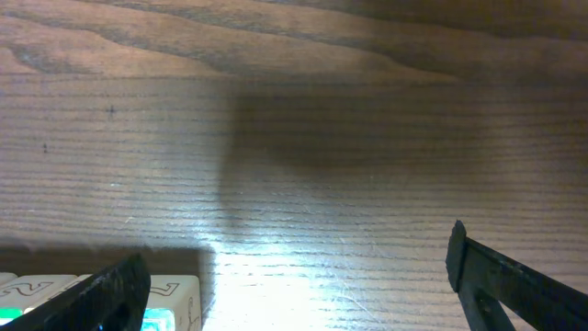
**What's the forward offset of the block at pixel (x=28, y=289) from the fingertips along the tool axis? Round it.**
2 centimeters.

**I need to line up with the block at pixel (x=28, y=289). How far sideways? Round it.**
11 centimeters left.

